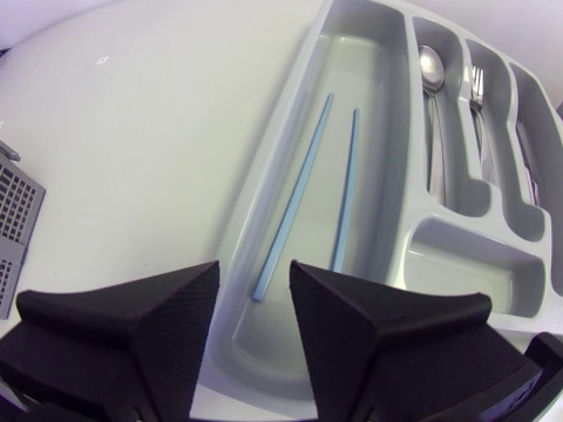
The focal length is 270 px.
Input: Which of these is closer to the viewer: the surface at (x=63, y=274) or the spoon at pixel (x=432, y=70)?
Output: The surface at (x=63, y=274).
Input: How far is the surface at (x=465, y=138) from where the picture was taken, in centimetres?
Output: 17.6 cm.
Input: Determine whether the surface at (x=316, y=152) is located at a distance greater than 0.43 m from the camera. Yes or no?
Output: No.
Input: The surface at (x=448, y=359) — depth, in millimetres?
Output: 44 mm.
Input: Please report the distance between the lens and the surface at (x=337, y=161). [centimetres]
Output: 19.2 cm.
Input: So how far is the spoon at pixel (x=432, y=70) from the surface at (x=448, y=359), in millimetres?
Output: 275 mm.
